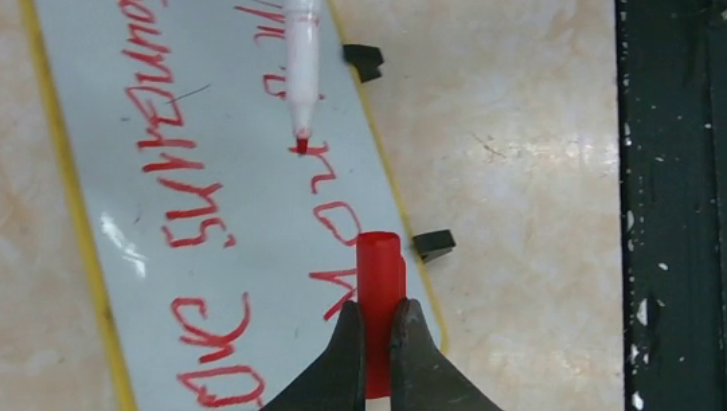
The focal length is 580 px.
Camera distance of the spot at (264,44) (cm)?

36.6 cm from the camera.

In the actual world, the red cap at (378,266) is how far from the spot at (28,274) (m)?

roughly 0.387 m

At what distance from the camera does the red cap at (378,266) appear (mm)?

Roughly 139 mm.

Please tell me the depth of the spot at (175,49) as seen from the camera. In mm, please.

It's about 317 mm away.

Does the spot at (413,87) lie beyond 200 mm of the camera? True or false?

true

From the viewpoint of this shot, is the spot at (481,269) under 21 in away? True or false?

true

